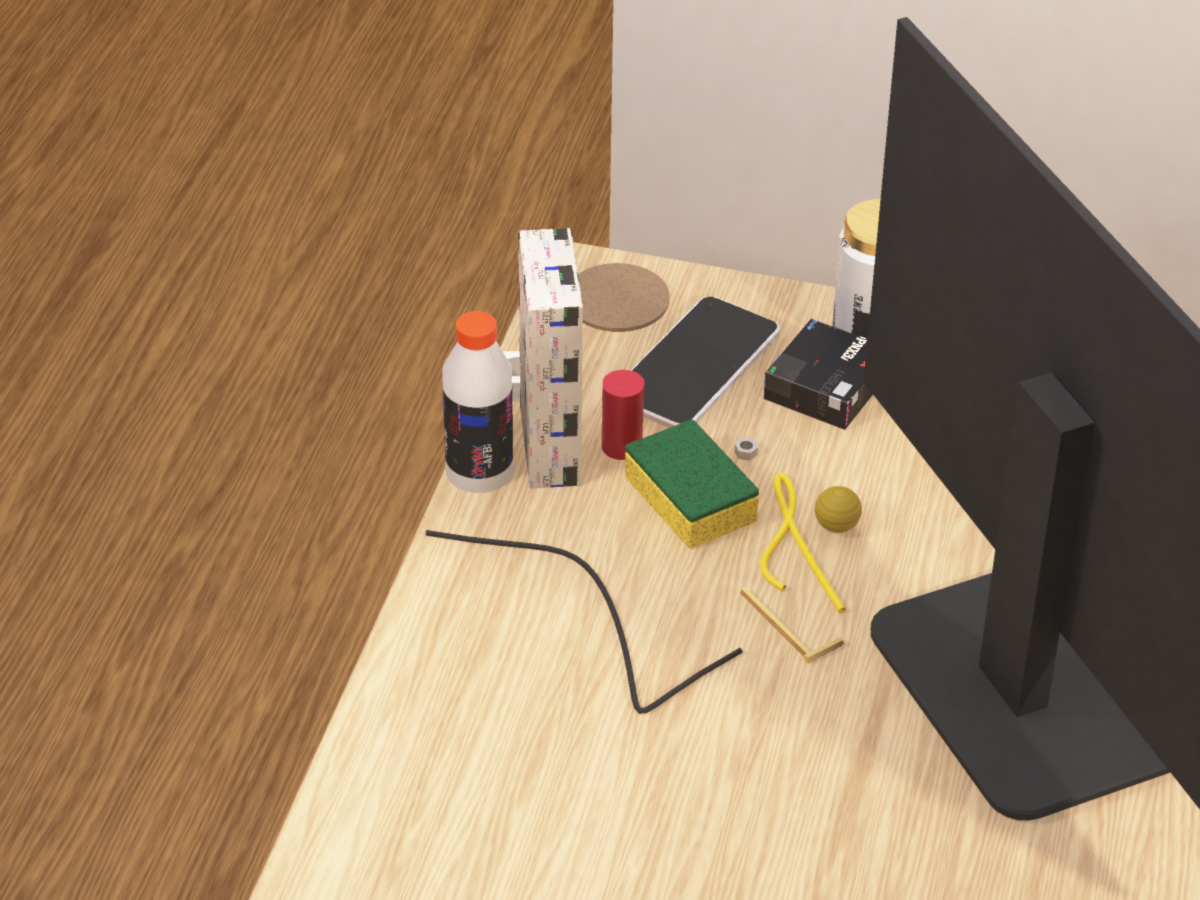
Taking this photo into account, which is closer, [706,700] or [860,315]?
[706,700]

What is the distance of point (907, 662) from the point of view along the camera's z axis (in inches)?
82.58

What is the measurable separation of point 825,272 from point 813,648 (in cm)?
70.9

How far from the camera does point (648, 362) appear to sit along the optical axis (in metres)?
2.348

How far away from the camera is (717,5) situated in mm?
2589

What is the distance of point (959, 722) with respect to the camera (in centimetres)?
205.4

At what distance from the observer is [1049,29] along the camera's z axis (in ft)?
8.257

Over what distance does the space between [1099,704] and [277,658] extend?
149.9 cm

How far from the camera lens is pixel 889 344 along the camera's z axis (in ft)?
7.065

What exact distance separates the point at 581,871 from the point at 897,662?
296 millimetres

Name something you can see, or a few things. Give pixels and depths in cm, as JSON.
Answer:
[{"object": "coaster", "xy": [622, 297], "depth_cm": 241.7}, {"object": "cylinder", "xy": [621, 411], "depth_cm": 223.8}]

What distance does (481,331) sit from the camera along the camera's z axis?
2.157 meters

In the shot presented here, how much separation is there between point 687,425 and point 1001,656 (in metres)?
0.336

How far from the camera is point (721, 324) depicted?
2.385 m

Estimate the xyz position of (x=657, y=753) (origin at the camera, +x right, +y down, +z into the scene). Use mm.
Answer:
(41, 214, 2042)

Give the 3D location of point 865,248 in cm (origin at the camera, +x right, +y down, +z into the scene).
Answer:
(21.0, -15.9, 228.9)

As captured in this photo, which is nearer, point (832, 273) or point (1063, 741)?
point (1063, 741)

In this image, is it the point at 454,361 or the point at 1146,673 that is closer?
the point at 1146,673
